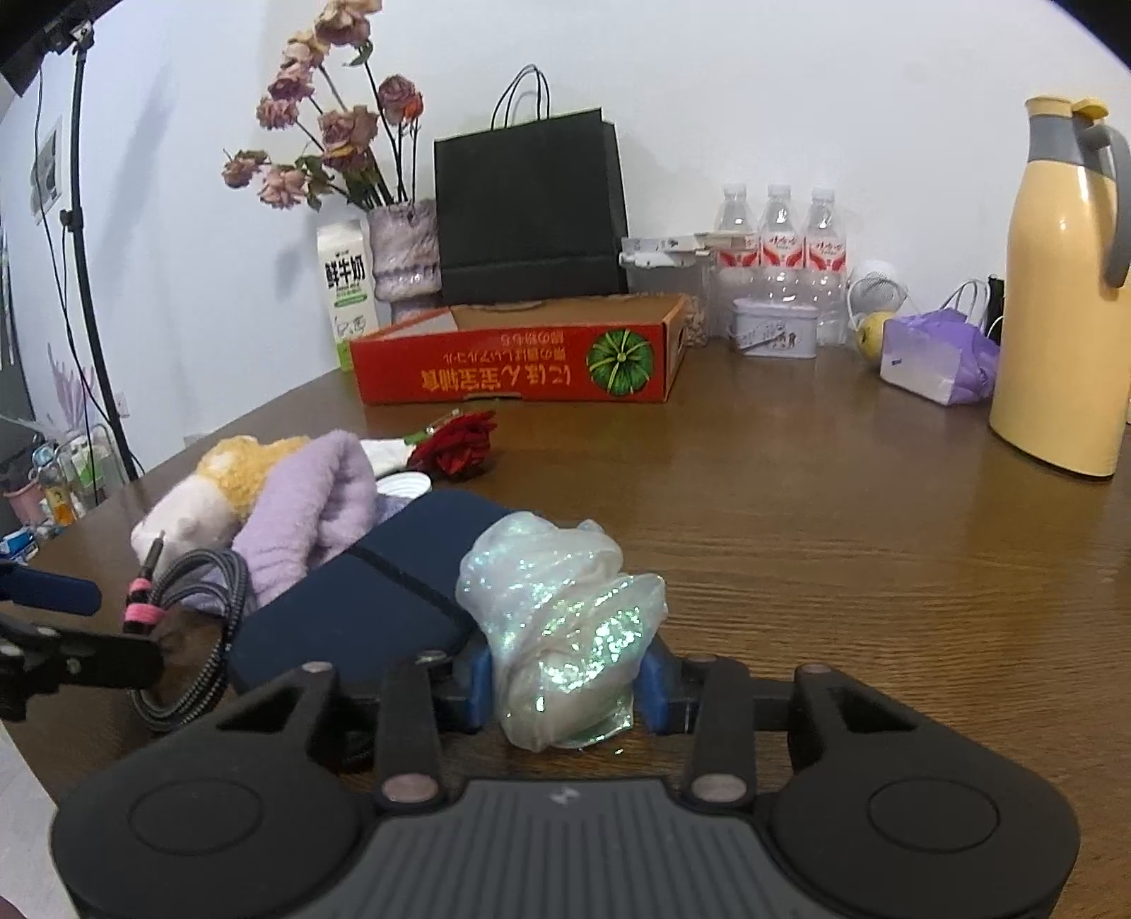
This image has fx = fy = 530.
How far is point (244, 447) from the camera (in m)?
0.283
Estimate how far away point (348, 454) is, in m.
0.240
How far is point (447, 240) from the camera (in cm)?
65.6
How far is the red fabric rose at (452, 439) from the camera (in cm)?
34.8
